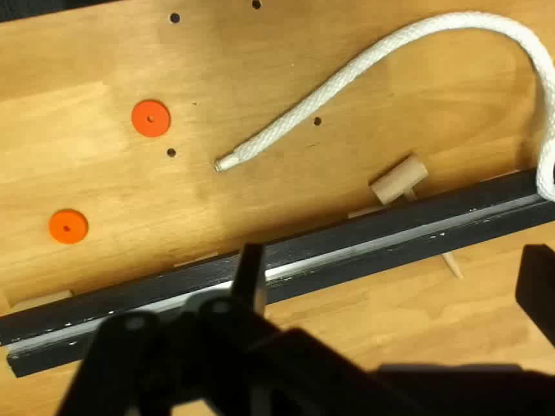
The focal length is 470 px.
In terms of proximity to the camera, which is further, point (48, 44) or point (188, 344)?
point (48, 44)

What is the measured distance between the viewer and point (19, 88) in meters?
0.48

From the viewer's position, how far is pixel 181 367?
0.11 metres

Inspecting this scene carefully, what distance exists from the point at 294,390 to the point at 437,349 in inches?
23.94

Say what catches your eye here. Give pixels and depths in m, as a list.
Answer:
- wooden mallet [400, 180]: 0.520 m

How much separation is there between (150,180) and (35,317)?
0.18m

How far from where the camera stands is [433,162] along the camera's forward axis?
1.773ft

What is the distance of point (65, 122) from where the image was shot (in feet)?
1.61

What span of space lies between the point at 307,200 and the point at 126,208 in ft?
0.65

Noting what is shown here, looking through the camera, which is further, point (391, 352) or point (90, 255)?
point (391, 352)

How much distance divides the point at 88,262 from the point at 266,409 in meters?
0.49

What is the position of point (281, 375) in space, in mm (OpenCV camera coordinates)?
(1, 30, 86)

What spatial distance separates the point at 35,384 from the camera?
1.912 feet

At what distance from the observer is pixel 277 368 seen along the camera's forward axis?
0.285 feet

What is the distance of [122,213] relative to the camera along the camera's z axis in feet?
1.72

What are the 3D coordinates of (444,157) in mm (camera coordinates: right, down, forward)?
(194, -59, 540)

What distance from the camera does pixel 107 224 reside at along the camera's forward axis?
20.75 inches

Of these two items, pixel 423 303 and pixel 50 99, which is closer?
pixel 50 99
